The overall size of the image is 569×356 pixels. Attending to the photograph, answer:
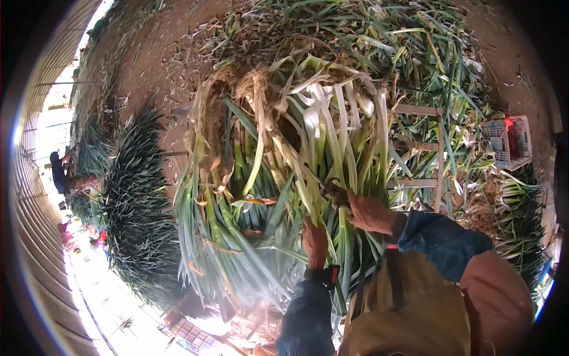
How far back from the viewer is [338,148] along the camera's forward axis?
1.842 ft

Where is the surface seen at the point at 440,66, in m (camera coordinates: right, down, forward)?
(0.879, -0.686, 0.622)

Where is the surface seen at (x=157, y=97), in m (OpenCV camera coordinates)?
(-1.343, -0.850, 1.309)

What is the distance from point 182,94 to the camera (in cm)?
123.4

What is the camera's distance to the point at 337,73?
590 millimetres

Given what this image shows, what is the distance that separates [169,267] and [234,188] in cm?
140.7

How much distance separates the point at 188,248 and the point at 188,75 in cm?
140.7

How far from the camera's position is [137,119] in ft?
4.63

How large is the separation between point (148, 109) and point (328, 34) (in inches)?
70.86

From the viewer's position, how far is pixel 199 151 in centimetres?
53.1

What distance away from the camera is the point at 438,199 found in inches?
26.51

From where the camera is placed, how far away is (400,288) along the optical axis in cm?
33.6

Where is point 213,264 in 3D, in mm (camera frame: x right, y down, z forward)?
(-285, 296, 572)

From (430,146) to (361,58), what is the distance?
514 millimetres

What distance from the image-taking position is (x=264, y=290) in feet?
2.08

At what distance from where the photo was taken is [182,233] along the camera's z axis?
535mm

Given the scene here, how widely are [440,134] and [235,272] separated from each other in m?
1.06

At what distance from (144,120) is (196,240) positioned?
5.522 feet
